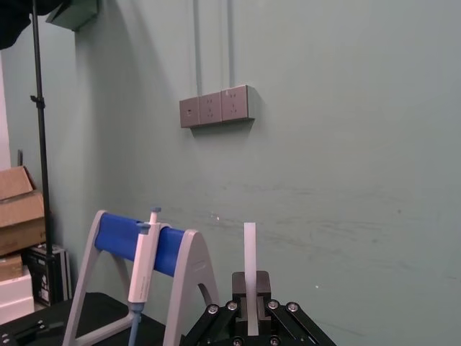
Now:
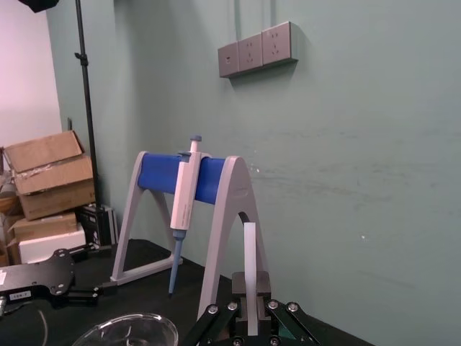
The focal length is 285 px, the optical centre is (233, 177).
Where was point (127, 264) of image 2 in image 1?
[80, 329]
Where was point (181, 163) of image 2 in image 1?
[140, 235]
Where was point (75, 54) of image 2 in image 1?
[31, 97]
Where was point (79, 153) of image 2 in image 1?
[30, 190]
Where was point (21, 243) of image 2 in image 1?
out of view
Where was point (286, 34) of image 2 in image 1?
[243, 96]
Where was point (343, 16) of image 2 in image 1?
[293, 85]
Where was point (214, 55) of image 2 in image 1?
[176, 106]
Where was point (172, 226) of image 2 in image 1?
[130, 299]
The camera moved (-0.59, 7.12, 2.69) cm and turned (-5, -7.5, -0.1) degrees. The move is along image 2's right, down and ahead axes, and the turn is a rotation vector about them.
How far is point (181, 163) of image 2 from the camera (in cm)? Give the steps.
Match in image 1: (140, 235)
Lens distortion: small
With the camera's turn undone = (140, 235) rotated by (5, 7.5, 0.1) degrees = (181, 208)
Shift in y = 208 - 163 = 45 px
Pixels from centre = 208 - 177 = 31 px
Depth = (focal length × move down - pixels from centre × move ahead) / shift = (285 × 7.12 - 31 × 2.69) / 45 = (2029.2 - 83.39) / 45 = 1945.81 / 45 = 43.2 cm
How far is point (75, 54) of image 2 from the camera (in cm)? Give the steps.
Match in image 1: (31, 97)
Lens distortion: small
With the camera's turn undone = (31, 97) rotated by (5, 7.5, 0.1) degrees = (78, 77)
Shift in y = 77 - 54 = 23 px
Pixels from centre = 77 - 177 = -100 px
Depth = (focal length × move down - pixels from centre × move ahead) / shift = (285 × 7.12 - (-100) × 2.69) / 23 = (2029.2 - (-269)) / 23 = 2298.2 / 23 = 99.9 cm
